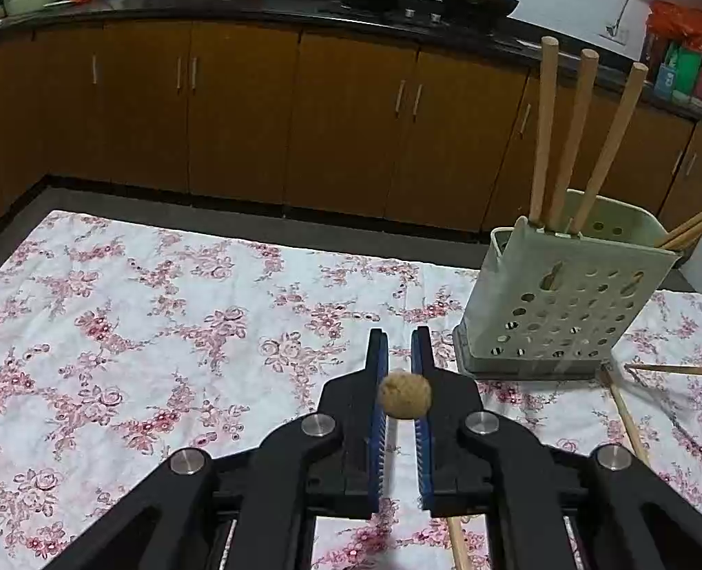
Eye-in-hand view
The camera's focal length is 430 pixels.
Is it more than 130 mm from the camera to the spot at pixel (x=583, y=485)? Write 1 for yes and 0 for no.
0
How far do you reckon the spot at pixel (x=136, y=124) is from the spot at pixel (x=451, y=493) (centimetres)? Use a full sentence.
The distance of the spot at pixel (x=136, y=124) from the spot at pixel (x=451, y=493) is about 165.4 cm.
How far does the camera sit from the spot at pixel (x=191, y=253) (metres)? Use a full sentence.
From where the picture was taken, the spot at pixel (x=191, y=253) is about 0.390 m away.
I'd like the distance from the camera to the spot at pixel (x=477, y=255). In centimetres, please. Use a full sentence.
The spot at pixel (x=477, y=255) is at a depth of 159.7 cm.
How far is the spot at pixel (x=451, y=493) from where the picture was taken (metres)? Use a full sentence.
The z-distance from the camera to the spot at pixel (x=451, y=493) is 0.067 m.
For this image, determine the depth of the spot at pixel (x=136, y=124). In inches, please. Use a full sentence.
Measured from the camera, the spot at pixel (x=136, y=124) is 53.6 in away.
